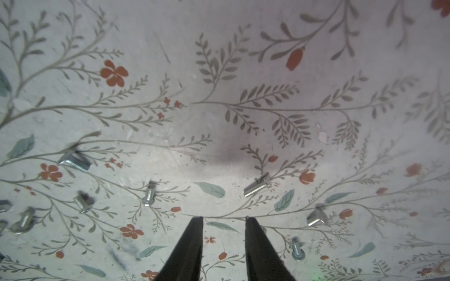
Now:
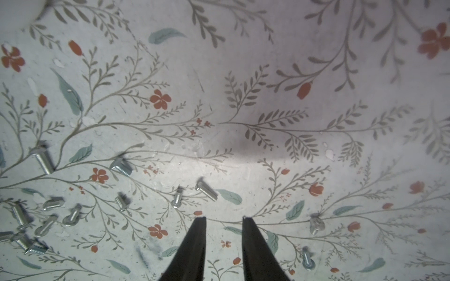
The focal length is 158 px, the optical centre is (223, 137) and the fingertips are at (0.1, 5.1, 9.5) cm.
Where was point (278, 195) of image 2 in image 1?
[265, 185]
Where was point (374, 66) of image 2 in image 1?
[379, 27]
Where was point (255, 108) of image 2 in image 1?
[236, 83]
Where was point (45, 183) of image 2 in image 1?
out of view
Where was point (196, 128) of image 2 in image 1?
[165, 110]
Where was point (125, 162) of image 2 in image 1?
[80, 155]
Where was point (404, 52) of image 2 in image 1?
[414, 7]
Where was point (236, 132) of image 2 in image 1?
[214, 113]
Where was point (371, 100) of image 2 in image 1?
[373, 71]
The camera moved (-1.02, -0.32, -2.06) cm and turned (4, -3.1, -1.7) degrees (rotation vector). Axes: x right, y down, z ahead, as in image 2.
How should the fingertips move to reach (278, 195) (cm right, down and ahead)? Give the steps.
Same point in image 1: (265, 185)
Lens distortion: small
Corrected for the turn = (265, 185) rotated by (-4, 3.1, 1.7) degrees = (274, 200)
Parallax in y = 200 - 195 = 5 px, too small to triangulate
Depth ≈ 13.9 cm
Right of the camera ≈ 4.9 cm
Down from the camera ≈ 4.7 cm
From the fingertips = (right, down, depth) - fingertips = (4.9, 4.7, 13.9) - (0.1, 5.1, 9.5) = (4.8, -0.4, 4.4) cm
If I closed now, would that point be between the fingertips? no
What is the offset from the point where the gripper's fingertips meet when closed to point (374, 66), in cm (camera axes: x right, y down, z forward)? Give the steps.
Same point in image 1: (379, 27)
Lens distortion: small
Corrected for the turn = (379, 27) rotated by (-4, 3.1, 1.7) degrees = (392, 42)
Parallax in y = 42 - 66 = -24 px
Pixels from centre = 42 - 137 = -95 px
Depth = (focal length × move down - pixels from centre × move ahead) / parallax = (158 × (-0.32) - (-95) × (-2.06)) / (-24) = (-50.56 - 195.7) / (-24) = -246.26 / (-24) = 10.3 cm
Right of the camera ≈ 9.9 cm
Down from the camera ≈ -4.3 cm
From the fingertips = (right, down, depth) - fingertips = (9.9, -4.3, 10.3) - (0.1, 5.1, 9.5) = (9.8, -9.4, 0.8) cm
If I closed now, would that point be between the fingertips? no
